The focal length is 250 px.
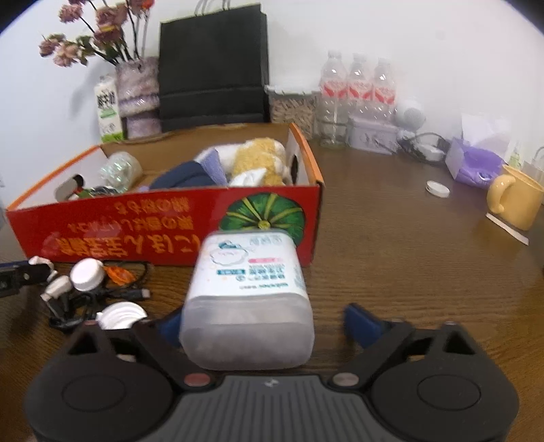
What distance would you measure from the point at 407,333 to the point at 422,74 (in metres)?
0.704

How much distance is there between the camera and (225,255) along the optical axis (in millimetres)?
148

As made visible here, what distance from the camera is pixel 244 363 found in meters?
0.121

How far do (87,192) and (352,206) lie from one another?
320mm

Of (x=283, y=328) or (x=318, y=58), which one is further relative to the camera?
(x=318, y=58)

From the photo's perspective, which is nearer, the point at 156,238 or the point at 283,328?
the point at 283,328

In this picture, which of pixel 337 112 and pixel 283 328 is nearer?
pixel 283 328

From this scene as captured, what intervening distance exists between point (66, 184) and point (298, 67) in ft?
1.856

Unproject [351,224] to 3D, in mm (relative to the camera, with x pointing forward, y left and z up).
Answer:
(256, -83, 22)

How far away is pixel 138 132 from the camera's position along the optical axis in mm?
547

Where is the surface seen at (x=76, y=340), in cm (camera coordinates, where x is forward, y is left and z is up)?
(6.3, 6.7, -3.3)

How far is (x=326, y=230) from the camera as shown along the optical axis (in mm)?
247

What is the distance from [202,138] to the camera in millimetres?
347

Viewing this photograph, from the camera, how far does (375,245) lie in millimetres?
226

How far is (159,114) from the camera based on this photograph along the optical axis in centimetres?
51.5

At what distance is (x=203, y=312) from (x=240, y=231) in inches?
2.81

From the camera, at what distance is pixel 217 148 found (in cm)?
30.7

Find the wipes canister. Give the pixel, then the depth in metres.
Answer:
[247,296], 0.121 metres
